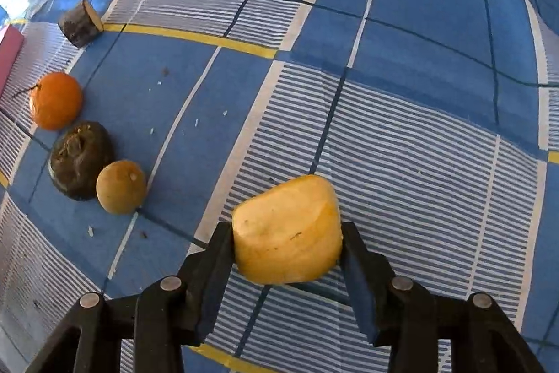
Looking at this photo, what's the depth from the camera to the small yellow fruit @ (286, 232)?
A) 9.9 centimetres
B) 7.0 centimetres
A
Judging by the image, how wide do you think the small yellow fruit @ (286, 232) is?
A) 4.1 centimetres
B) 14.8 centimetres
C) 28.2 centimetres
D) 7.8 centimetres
A
